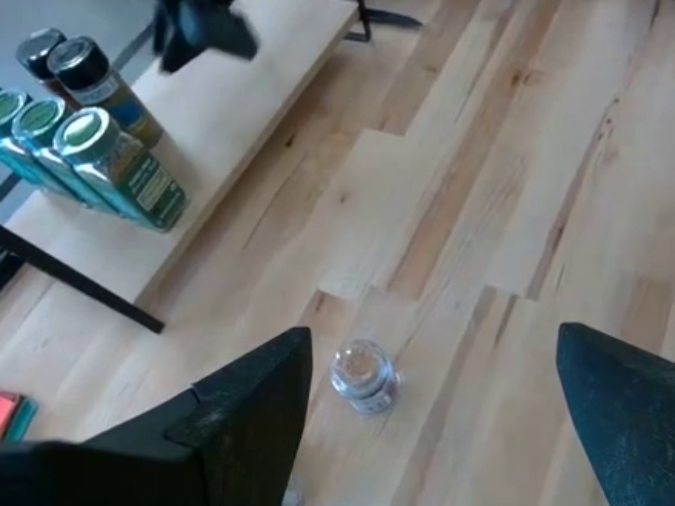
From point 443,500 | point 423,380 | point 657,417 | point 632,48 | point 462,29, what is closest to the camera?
point 657,417

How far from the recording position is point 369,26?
0.60 metres

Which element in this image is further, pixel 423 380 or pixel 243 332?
pixel 243 332

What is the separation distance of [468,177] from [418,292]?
0.12 m

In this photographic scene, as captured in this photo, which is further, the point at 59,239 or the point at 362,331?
the point at 59,239

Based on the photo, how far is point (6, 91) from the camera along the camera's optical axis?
428 mm

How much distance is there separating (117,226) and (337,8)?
32.9cm

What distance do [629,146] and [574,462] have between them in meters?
0.28

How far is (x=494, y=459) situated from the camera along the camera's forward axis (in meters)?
0.33

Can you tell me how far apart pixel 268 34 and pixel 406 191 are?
25.6 centimetres

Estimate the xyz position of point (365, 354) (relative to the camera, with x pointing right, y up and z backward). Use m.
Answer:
(0.019, -0.067, -0.329)

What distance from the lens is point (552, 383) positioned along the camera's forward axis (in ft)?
1.12

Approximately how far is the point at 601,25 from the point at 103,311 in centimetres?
57.6

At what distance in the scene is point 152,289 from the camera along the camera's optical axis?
43.6cm

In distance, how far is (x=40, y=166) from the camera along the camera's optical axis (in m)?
0.44

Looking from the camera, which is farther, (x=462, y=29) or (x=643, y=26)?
(x=462, y=29)

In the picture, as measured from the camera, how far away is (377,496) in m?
0.34

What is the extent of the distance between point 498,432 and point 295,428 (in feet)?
0.93

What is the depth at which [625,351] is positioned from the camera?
0.08m

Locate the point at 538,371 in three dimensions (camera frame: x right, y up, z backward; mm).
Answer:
(147, -86, -347)

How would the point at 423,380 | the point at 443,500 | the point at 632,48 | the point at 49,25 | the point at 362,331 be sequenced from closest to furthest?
the point at 443,500 < the point at 423,380 < the point at 362,331 < the point at 632,48 < the point at 49,25

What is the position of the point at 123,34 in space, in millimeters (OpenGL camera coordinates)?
(-981, 1010, -2408)

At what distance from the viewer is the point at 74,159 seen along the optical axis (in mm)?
375
